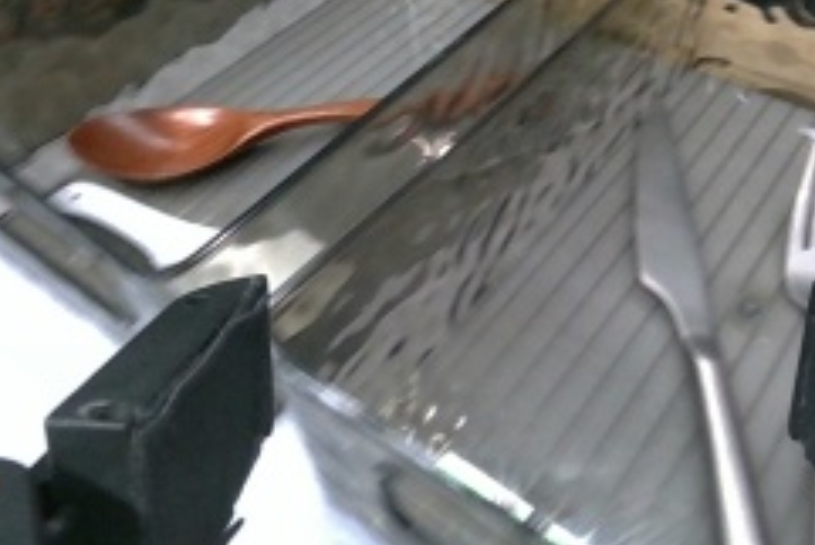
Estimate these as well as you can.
After spinning the image half a turn, is the thin metal blade on the left-hand side? Answer: Yes
Pushing it toward the image centre, which direction does the thin metal blade go: right or left? Answer: Left
